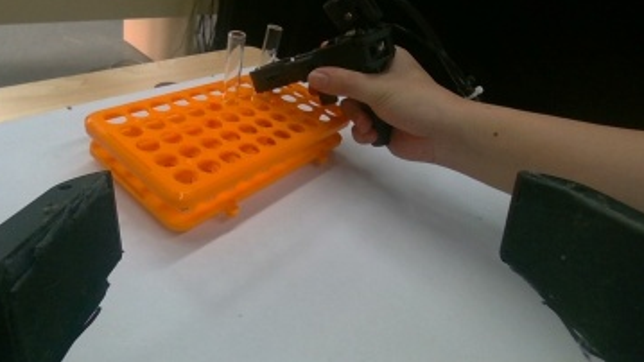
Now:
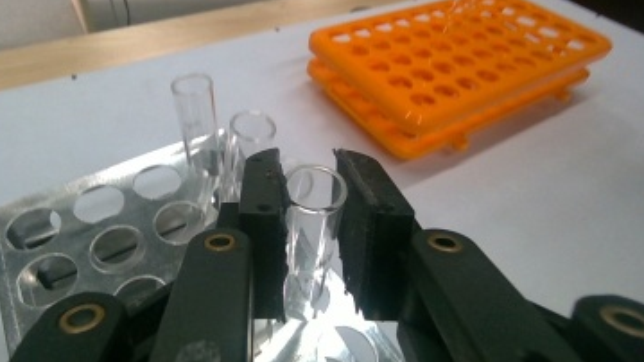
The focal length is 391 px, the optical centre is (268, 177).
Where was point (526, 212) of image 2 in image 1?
[288, 265]
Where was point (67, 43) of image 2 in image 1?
out of view
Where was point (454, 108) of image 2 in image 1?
[214, 181]
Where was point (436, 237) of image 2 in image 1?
on the gripper
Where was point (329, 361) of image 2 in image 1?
out of view
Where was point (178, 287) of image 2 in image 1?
on the gripper
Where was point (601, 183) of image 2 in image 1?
[350, 230]
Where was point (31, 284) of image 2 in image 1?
out of view
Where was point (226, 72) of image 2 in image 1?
[2, 155]
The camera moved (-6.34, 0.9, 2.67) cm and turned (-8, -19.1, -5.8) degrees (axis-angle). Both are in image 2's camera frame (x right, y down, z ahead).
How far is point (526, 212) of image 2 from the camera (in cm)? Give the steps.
Same point in image 1: (288, 265)
Lens distortion: small
With the camera's turn undone = (288, 265) rotated by (8, 19.1, 5.8) degrees = (417, 221)
Shift in x = 417 - 526 = -109 px
Pixels from centre = 417 - 268 = 149 px
Depth = (focal length * move right - pixels from centre * move ahead) / shift = (391 * (-6.34) - 149 * 2.67) / (-109) = (-2478.94 - 397.83) / (-109) = -2876.77 / (-109) = 26.4 cm
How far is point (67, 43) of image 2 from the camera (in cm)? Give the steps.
Same point in image 1: out of view, so can't triangulate
Depth: about 39.3 cm
